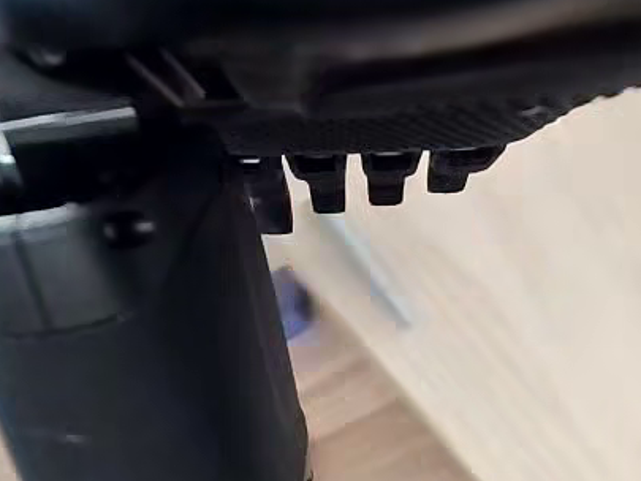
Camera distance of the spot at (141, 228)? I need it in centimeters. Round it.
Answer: Approx. 5 cm.
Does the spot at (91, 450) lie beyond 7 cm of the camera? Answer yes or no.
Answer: No.
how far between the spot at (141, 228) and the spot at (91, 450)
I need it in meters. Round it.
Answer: Approx. 0.03 m.
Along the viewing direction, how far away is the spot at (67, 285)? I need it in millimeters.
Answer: Approx. 48 mm.
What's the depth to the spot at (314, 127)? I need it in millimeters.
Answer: Approx. 67 mm.
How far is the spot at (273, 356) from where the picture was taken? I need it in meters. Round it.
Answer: Approx. 0.07 m.
